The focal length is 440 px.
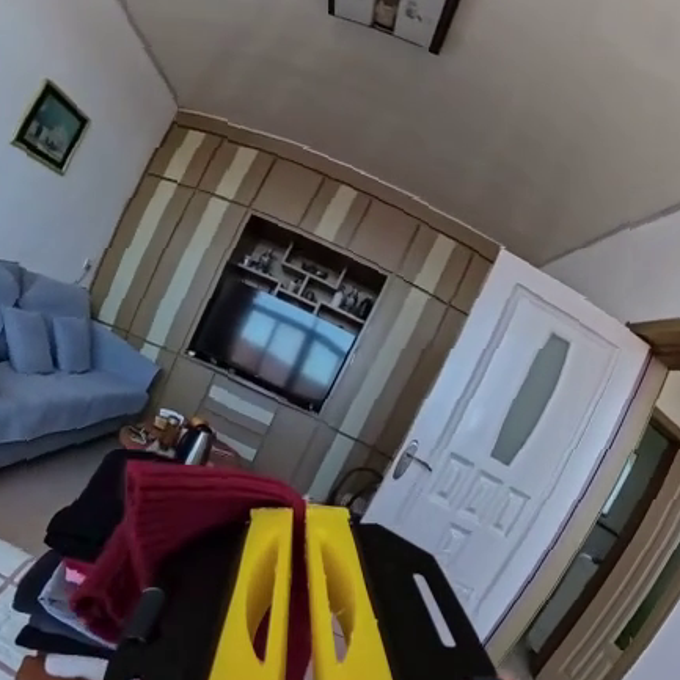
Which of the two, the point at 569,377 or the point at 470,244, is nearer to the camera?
the point at 569,377

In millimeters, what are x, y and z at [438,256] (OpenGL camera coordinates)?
(989, 871, -4583)

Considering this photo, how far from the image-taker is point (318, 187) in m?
4.483

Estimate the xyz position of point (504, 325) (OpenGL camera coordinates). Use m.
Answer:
(0.896, 0.117, -2.426)

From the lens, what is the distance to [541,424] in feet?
7.666

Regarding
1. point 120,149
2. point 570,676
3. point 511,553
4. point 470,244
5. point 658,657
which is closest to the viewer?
point 658,657

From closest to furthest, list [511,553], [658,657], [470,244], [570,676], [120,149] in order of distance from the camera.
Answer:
[658,657] < [511,553] < [570,676] < [120,149] < [470,244]

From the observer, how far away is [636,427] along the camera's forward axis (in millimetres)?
2286

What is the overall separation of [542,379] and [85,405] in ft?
9.346

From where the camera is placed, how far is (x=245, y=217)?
4.354 metres

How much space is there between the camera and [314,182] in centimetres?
448.2

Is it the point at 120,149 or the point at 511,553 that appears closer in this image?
the point at 511,553

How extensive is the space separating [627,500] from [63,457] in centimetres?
463.2

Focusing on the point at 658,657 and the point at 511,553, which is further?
the point at 511,553

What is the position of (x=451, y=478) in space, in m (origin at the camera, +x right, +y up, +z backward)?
(0.621, -0.714, -2.306)

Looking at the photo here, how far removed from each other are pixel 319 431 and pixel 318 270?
5.383 ft

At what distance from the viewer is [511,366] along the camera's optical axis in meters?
2.392

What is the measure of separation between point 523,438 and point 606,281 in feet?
5.130

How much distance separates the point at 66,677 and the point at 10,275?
3.006 m

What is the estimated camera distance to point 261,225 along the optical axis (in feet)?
14.640

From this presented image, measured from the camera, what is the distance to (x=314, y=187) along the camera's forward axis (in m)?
4.478

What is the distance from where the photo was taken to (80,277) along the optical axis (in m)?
3.797

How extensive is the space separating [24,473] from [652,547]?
4.607 m
